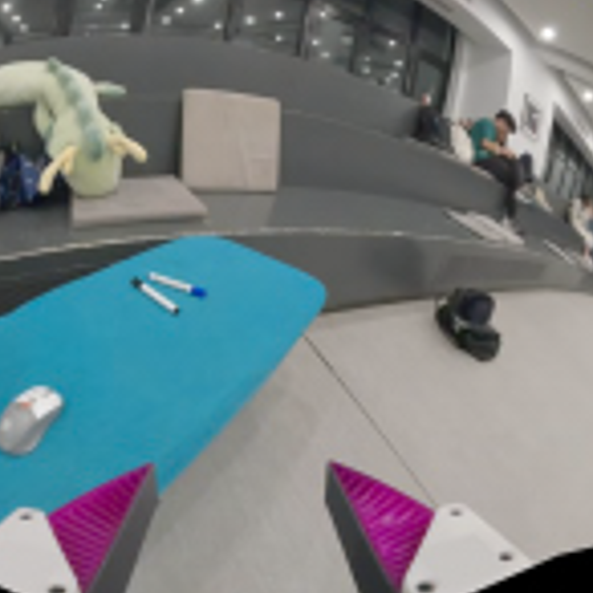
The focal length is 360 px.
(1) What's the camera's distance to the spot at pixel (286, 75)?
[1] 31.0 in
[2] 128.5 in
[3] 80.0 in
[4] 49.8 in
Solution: 3
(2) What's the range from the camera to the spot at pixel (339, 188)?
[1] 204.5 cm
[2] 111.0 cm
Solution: 1
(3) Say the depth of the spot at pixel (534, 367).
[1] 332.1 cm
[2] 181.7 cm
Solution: 2
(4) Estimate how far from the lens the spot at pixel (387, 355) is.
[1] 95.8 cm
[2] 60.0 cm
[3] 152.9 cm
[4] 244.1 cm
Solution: 3
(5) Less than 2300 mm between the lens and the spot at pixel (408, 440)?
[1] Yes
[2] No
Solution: 1
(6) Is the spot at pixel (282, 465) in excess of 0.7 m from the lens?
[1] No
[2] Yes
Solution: 2
